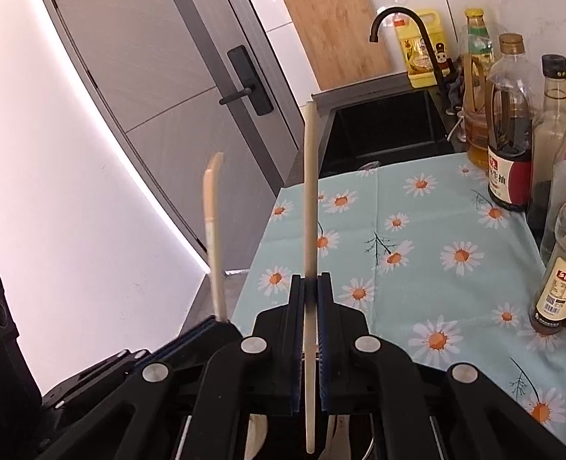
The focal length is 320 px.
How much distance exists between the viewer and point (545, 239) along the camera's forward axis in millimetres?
298

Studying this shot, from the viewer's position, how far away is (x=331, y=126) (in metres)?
0.87

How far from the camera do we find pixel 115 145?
141.5cm

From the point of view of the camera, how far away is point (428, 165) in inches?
22.12

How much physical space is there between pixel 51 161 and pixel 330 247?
131.1 centimetres

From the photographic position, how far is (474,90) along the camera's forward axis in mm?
394

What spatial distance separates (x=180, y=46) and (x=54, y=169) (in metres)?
0.78

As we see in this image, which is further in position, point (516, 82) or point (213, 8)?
point (213, 8)

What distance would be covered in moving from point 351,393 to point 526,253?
0.41 metres

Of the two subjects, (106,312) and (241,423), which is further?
(106,312)

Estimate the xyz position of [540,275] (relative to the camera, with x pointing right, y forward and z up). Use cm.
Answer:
(32.6, 29.9, -6.6)

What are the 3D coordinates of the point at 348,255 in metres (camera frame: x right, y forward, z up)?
(0.103, 0.487, -0.041)

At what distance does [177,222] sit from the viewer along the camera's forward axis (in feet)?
5.63

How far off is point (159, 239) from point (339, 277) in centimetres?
144.2

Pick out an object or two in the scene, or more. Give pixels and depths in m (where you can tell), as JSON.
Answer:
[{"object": "wooden board", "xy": [337, 26], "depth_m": 0.815}, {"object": "spoon", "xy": [214, 226]}]

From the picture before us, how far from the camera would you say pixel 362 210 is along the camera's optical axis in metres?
0.55

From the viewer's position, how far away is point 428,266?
0.40m

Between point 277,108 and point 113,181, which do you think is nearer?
point 277,108
